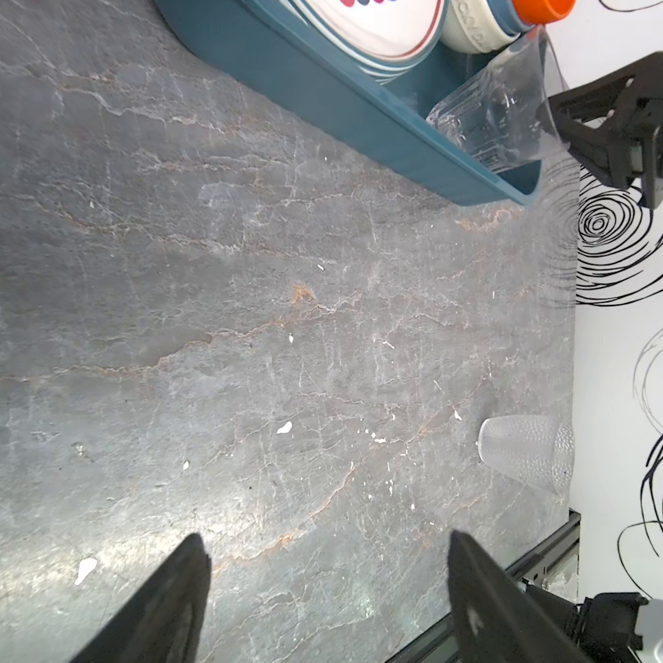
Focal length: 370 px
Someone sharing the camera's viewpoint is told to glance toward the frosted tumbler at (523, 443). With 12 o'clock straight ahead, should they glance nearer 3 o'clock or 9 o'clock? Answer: 3 o'clock
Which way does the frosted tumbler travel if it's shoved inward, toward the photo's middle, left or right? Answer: Left
